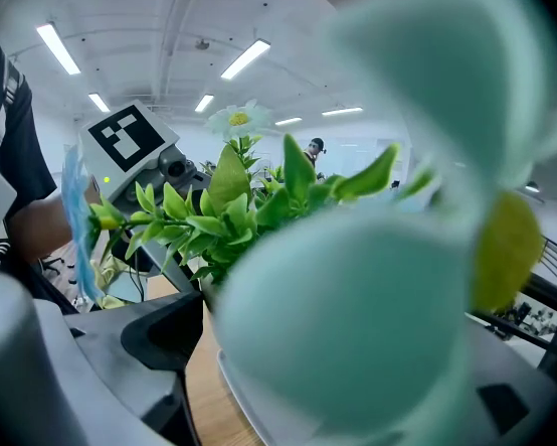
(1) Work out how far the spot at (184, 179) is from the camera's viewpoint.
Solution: about 0.5 ft
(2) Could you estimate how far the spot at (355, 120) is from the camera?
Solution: about 13.5 ft
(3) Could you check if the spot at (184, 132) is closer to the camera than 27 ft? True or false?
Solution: true
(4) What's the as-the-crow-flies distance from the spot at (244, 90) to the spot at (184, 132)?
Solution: about 8.0 ft
